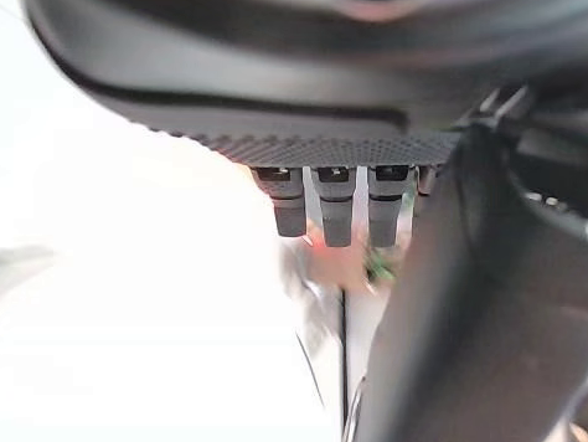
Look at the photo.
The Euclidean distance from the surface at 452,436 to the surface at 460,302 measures 27 mm.
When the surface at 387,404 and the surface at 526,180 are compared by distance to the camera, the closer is the surface at 526,180.
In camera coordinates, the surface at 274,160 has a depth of 87 mm.
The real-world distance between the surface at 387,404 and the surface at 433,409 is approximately 11 mm.
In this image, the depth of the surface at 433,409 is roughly 59 mm.
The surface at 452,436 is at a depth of 59 mm.
